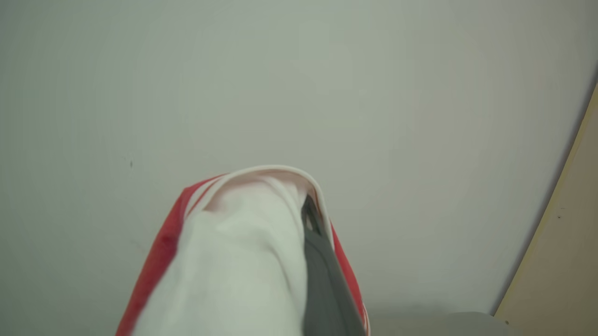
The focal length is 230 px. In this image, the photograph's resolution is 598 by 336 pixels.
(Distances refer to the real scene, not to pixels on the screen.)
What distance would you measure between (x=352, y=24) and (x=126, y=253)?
0.655 metres

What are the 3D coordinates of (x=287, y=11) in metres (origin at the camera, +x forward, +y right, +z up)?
(0.422, -0.019, 0.330)

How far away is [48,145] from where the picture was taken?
0.377 metres

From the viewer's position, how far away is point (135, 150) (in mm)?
416

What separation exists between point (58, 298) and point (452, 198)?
0.936m

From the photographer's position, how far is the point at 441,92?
524 mm

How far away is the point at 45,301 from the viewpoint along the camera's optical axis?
43.1cm

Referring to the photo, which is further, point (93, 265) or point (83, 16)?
point (93, 265)

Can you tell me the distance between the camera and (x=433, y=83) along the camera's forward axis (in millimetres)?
520

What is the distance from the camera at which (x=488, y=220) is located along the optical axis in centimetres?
64.1

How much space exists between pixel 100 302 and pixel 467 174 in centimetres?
90.8

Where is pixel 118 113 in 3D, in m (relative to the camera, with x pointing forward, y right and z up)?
(0.395, -0.318, 0.130)

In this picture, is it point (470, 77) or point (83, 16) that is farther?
point (470, 77)

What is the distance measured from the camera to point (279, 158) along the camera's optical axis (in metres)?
0.486

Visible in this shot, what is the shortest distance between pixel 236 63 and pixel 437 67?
44.3 cm

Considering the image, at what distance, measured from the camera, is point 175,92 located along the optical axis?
411 millimetres

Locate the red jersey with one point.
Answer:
[243, 252]
